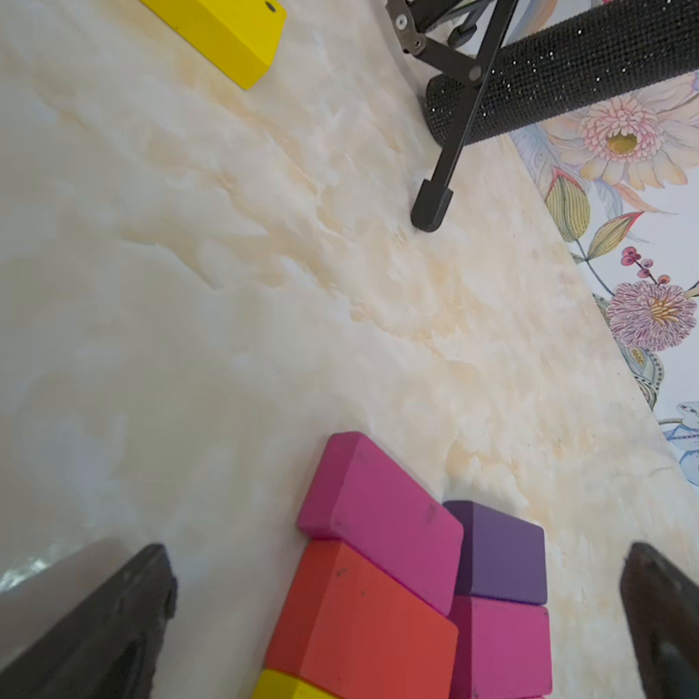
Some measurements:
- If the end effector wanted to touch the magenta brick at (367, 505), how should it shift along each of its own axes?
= left: 0.4 inches, down: 0.8 inches, forward: 1.4 inches
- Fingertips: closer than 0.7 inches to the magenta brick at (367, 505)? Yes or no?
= no
